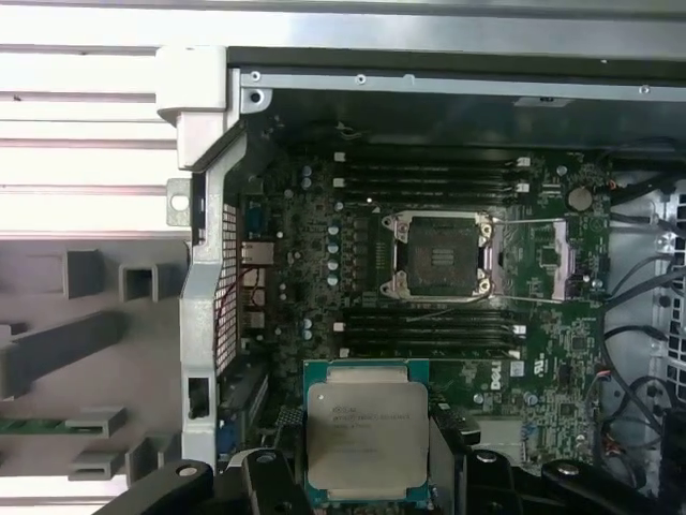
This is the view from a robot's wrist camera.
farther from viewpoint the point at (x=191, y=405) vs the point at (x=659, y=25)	the point at (x=659, y=25)
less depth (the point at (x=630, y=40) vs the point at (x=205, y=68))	the point at (x=205, y=68)
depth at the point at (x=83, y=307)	363 mm
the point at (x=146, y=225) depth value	368 mm
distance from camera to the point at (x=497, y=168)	353 mm
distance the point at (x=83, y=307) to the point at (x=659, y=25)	568 mm
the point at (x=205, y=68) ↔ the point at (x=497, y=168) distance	249 mm
